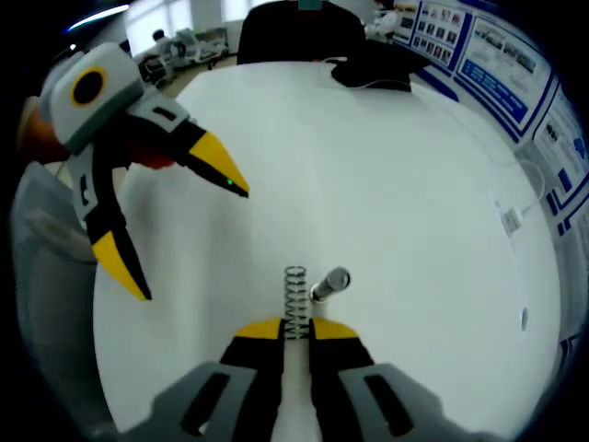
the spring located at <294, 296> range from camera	5.3 in
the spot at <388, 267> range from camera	5.9 in
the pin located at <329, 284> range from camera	3.4 in
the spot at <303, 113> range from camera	9.5 in
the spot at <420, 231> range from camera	6.5 in
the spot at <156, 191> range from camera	6.8 in
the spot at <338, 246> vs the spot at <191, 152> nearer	The spot at <191, 152>
